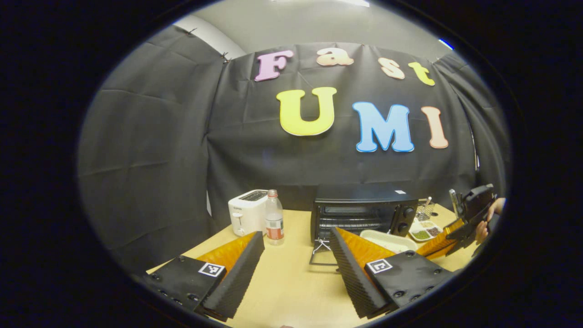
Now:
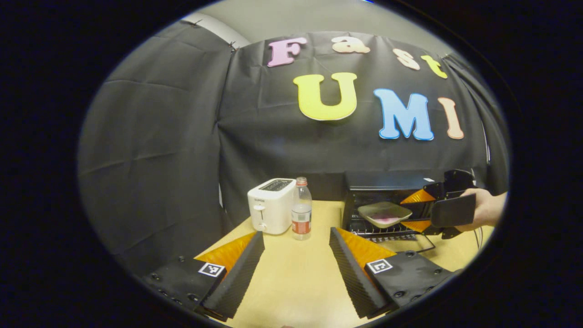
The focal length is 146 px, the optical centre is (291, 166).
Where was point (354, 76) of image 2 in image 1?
[334, 91]
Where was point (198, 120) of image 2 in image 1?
[189, 132]
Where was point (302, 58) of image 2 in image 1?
[287, 73]
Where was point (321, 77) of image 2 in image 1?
[302, 93]
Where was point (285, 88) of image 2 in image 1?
[269, 103]
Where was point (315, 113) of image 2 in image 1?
[294, 128]
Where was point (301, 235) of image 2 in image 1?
[275, 241]
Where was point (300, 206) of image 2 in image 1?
[272, 215]
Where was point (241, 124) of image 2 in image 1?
[228, 137]
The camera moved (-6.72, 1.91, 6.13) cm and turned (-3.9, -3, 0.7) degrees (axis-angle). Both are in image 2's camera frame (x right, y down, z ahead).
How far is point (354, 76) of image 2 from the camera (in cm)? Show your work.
Same point in image 1: (334, 91)
Lens distortion: too large to triangulate
Depth ≈ 62.8 cm
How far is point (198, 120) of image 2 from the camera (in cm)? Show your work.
Same point in image 1: (189, 132)
Lens distortion: too large to triangulate
Depth ≈ 67.1 cm
